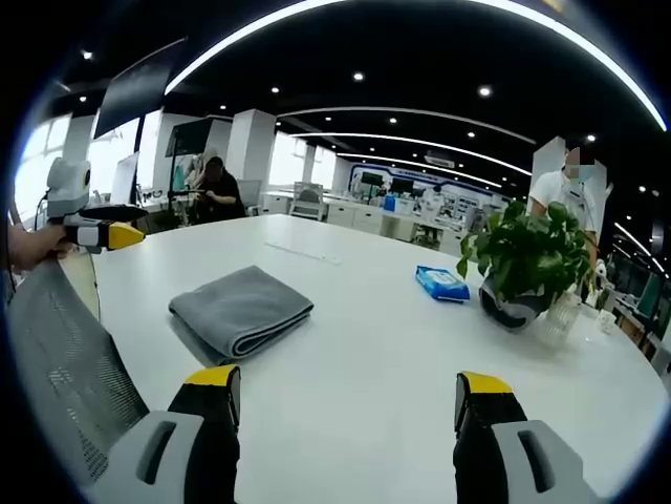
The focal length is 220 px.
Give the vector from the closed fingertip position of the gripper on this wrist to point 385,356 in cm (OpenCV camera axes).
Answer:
(4.8, 7.5, 17.1)

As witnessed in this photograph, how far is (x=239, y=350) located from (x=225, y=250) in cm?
47.3

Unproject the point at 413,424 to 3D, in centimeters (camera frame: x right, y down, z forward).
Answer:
(7.5, 17.2, 18.7)

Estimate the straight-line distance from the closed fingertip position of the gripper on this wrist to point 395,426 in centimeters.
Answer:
13.5

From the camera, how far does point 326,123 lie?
4432 millimetres

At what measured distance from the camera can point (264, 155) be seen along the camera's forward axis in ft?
12.239

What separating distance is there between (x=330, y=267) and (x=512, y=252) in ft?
1.539

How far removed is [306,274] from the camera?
21.29 inches

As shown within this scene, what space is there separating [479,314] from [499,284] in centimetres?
11.9

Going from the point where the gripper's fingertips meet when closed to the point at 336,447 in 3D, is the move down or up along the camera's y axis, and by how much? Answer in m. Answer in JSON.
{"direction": "down", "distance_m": 0.114}

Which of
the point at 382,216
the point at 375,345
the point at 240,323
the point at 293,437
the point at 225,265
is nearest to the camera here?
the point at 293,437

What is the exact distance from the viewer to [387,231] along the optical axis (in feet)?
10.065

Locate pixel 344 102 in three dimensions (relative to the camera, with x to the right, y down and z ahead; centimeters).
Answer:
(-0.1, -300.7, 323.4)

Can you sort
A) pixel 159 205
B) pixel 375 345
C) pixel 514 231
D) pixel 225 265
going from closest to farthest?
pixel 375 345, pixel 514 231, pixel 225 265, pixel 159 205

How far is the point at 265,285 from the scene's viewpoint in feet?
1.191

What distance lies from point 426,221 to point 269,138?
3.338 metres

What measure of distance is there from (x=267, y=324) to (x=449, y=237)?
105.65 inches

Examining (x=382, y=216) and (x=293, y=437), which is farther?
(x=382, y=216)

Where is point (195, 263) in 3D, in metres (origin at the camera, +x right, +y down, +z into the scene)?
(-0.388, -0.009, 0.481)

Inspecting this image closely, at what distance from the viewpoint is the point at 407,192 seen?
5235 millimetres

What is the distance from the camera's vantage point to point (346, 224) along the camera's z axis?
2.857 metres

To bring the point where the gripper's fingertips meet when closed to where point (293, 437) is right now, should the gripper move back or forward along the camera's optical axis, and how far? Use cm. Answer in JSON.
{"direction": "forward", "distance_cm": 3.1}

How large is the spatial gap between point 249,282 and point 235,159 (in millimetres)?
4075

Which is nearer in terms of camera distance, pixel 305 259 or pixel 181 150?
pixel 305 259

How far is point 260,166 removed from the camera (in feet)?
12.294

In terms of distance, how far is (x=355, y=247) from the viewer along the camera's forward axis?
0.873m
